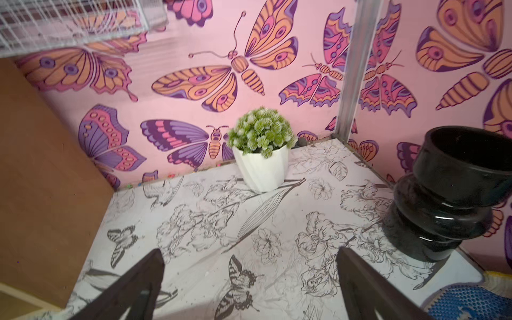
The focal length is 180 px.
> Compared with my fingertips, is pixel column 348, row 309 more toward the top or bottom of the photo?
bottom
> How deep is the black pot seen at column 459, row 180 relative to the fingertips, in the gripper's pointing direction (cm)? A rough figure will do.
roughly 11 centimeters
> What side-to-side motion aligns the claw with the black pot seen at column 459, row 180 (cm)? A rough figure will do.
right by 24 centimeters
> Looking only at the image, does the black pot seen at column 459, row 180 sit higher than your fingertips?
yes
